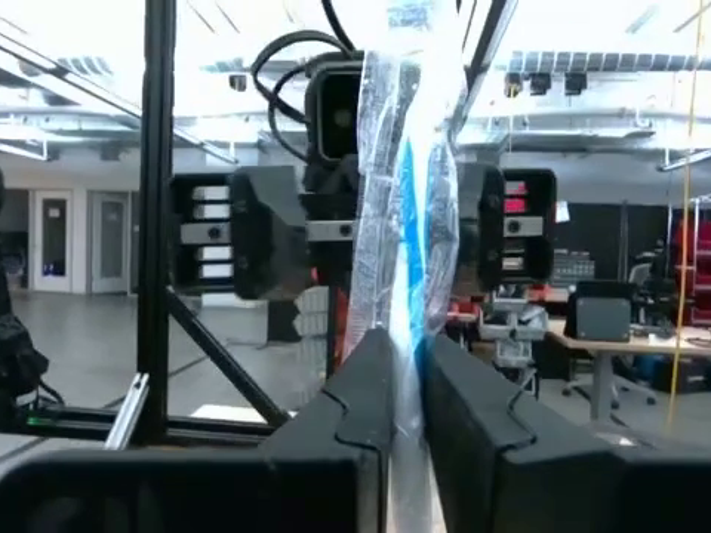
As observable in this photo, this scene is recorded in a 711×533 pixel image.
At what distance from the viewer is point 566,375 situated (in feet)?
11.737

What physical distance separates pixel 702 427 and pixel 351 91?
146.52 inches

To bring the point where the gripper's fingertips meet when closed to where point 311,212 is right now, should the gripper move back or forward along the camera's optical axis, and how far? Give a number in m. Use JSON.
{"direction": "forward", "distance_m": 0.118}

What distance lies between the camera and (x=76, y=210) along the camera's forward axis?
4.762 metres

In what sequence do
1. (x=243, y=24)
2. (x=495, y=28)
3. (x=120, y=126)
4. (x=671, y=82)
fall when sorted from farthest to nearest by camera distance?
(x=120, y=126) → (x=671, y=82) → (x=243, y=24) → (x=495, y=28)

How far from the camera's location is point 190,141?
4.523 m

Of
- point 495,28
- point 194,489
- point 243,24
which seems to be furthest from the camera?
point 243,24

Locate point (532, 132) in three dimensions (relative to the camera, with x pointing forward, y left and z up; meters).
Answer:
(4.534, -1.674, 1.268)

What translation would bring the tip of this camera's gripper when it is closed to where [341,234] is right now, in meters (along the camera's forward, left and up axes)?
(0.117, 0.017, 0.034)

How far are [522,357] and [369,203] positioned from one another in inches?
90.15

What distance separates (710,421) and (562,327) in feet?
5.636

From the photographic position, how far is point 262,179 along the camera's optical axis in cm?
20.8

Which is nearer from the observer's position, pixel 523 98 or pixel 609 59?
pixel 609 59

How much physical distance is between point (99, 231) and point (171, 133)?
15.519ft

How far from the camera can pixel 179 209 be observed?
0.732ft

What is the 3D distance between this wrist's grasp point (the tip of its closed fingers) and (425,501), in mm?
33

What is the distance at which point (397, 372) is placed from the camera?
0.091 meters

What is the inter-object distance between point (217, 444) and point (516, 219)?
1.961 feet

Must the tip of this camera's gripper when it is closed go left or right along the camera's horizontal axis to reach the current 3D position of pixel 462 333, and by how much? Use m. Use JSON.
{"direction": "right", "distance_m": 0.498}

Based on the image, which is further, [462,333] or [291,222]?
[462,333]

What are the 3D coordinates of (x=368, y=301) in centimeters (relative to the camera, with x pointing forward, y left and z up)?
(9.6, -0.3, -0.7)

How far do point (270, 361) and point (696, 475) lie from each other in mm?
3734

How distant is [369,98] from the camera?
0.105m

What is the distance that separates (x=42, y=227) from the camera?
15.650ft

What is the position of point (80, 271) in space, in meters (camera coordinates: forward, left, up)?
(4.778, 2.754, -0.052)

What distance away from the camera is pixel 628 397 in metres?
3.583

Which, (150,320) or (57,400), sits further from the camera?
(57,400)
